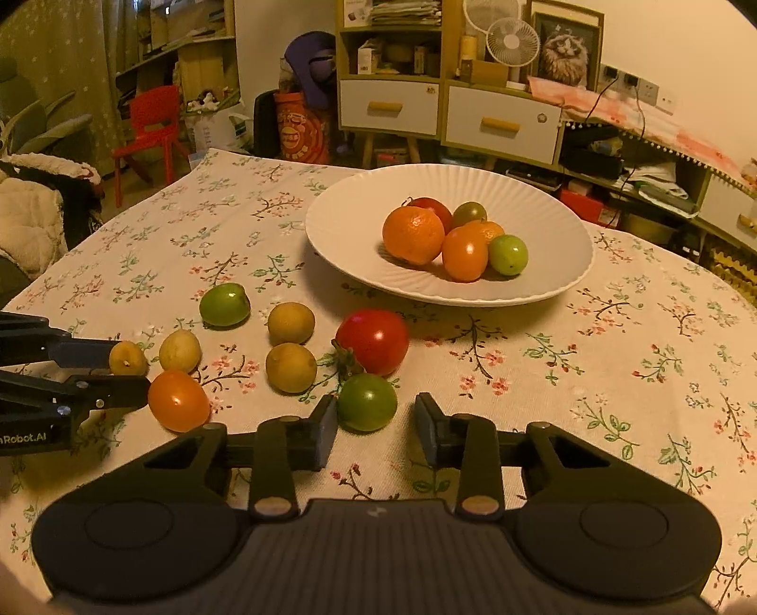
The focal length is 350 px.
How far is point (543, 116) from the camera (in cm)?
85.3
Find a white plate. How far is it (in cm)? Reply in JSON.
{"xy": [345, 218], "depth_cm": 26.7}
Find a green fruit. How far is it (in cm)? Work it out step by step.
Position in the image: (366, 406)
Endpoints: (367, 373), (367, 432)
Size in the image = 432 - 373 = 59 px
Physical size ≈ 2.7 cm
Distance = focal length × physical size / size in the image = 350 × 2.7 / 59 = 16.0 cm
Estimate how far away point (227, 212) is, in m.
0.34
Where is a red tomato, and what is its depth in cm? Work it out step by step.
Position in the image: (377, 338)
Endpoints: (351, 314), (401, 361)
Size in the image = √((401 - 351)² + (361 - 314)²) = 69 px
Physical size ≈ 3.5 cm
Distance = focal length × physical size / size in the image = 350 × 3.5 / 69 = 17.8 cm
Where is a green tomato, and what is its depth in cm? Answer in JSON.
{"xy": [508, 252], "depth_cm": 20.7}
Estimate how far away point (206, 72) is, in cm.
134.3
